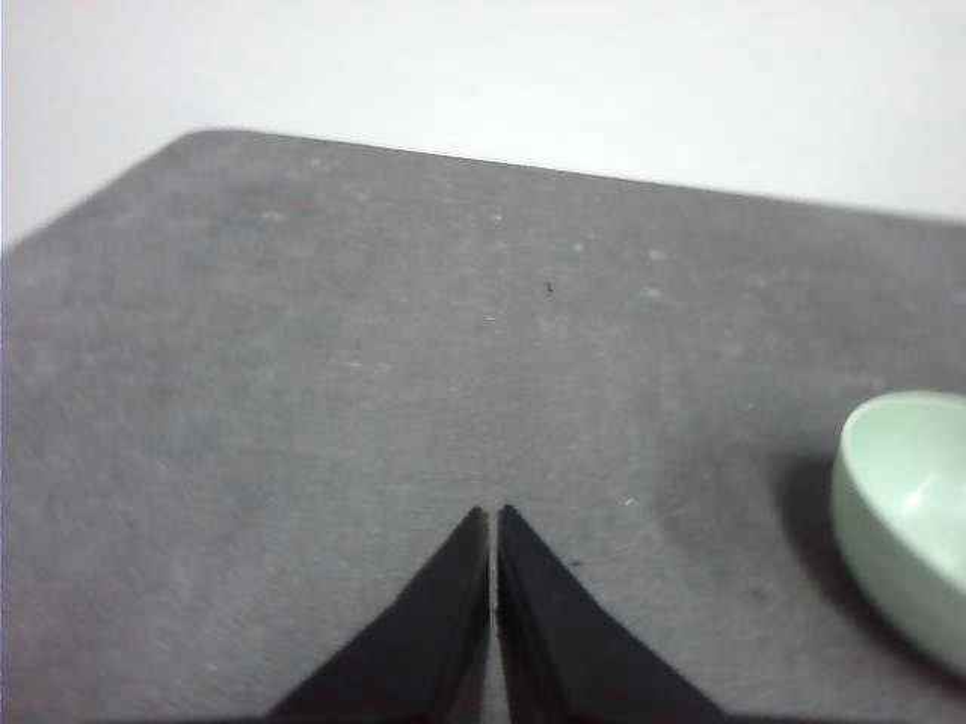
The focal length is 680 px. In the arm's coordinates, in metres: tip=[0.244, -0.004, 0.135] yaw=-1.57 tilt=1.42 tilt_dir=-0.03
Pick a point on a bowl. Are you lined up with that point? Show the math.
Bowl: at (900, 460)
Spot straight below the gripper: below the picture
Error right in the picture ≈ 0.195 m
Error up in the picture ≈ 0.155 m
Picture right, in the arm's axes = (cos(yaw), sin(yaw)) = (cos(-1.57), sin(-1.57)) = (0.001, -1.000)
Picture up, in the arm's axes = (-sin(yaw), cos(yaw)) = (1.000, 0.001)
Move = error right × picture right + error up × picture up = 0.195 × (0.001, -1.000) + 0.155 × (1.000, 0.001) = (0.155, -0.195) m
Target = tip + move = (0.244, -0.004) + (0.155, -0.195) = (0.399, -0.199) m
Distance to move = √(0.155² + (-0.195)²) = 0.249 m
Lined up (within 0.02 m)? 0.249 ≥ 0.02, so no
